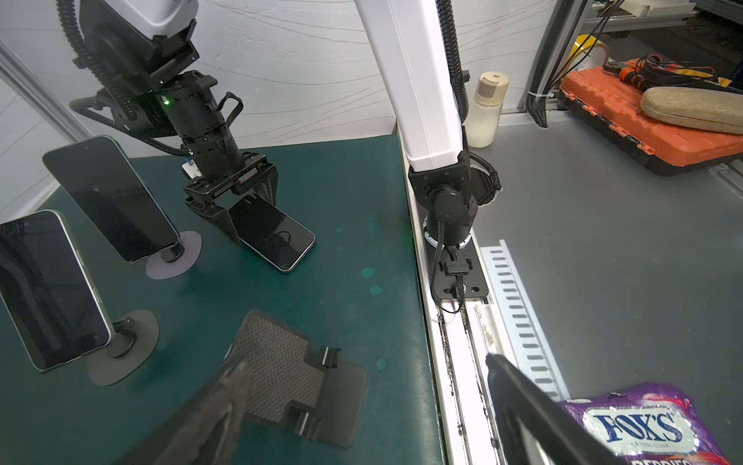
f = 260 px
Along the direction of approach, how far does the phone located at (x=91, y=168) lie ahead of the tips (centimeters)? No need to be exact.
I'd say 24 centimeters.
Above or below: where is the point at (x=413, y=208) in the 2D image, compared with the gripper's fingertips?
In the 2D image, the point at (x=413, y=208) is above the gripper's fingertips.
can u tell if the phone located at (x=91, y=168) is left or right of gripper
Left, as far as I can tell.
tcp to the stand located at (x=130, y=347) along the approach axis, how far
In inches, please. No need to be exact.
7 inches from the fingertips.
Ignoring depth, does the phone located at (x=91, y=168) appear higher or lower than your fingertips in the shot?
The phone located at (x=91, y=168) is higher in the shot.
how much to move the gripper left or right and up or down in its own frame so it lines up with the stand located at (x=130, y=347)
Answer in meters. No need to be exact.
It's 0.30 meters to the left and 0.19 meters down.
